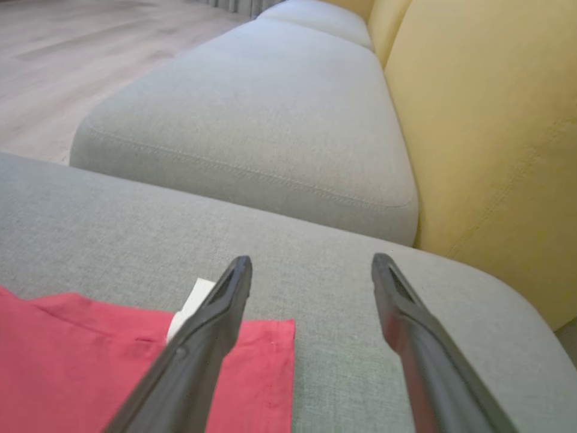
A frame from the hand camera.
Q: In this photo, does pixel (x=21, y=349) lie less than 7 cm from the point the shot was taken from?
A: no
Q: Give me the direct distance from pixel (x=508, y=198) to pixel (x=231, y=79). Measure in centimetres. Roughly is fine.
A: about 50 cm
Q: Taking depth into account, what's the distance between pixel (x=444, y=155) and pixel (x=234, y=285)? Measure in centimetres. Roughly is fine.
A: about 48 cm
